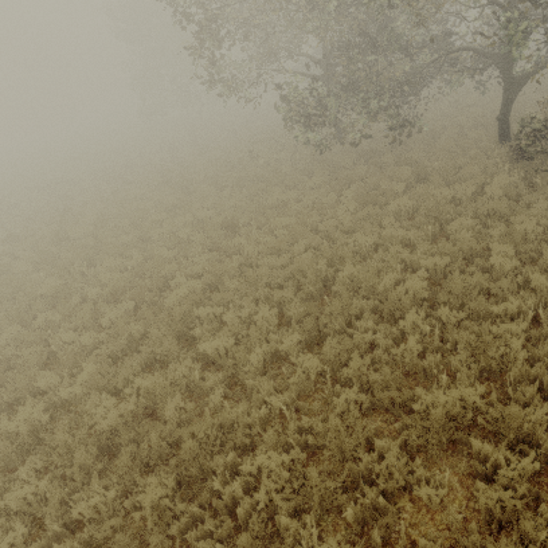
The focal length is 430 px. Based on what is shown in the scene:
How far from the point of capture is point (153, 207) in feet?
59.9

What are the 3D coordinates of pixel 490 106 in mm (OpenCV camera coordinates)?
(11177, -8632, 20147)

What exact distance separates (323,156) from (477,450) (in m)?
15.1

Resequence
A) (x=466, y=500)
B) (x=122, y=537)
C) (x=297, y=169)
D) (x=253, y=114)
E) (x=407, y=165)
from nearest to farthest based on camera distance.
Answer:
1. (x=466, y=500)
2. (x=122, y=537)
3. (x=407, y=165)
4. (x=297, y=169)
5. (x=253, y=114)

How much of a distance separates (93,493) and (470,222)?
8.73m

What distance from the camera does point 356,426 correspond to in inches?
239

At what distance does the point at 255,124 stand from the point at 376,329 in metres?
27.9

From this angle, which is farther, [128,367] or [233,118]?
[233,118]

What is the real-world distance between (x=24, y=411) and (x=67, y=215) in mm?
12936

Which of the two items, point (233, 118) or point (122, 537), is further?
point (233, 118)

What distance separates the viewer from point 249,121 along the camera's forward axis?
111 ft

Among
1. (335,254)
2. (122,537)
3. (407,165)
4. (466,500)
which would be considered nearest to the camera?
(466,500)

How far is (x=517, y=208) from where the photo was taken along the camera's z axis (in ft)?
32.5

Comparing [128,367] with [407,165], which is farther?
[407,165]

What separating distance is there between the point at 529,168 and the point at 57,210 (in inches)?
809

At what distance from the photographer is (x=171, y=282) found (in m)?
11.4

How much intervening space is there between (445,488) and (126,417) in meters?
4.81

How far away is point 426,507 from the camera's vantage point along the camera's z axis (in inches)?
198

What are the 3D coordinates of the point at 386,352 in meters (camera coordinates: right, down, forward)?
(1.90, 1.30, 7.15)

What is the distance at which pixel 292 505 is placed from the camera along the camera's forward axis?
5295 millimetres

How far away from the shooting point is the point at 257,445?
6325 millimetres

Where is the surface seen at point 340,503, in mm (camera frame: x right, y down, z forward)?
(787, 2570, 5067)

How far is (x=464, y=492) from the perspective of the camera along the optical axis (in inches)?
197
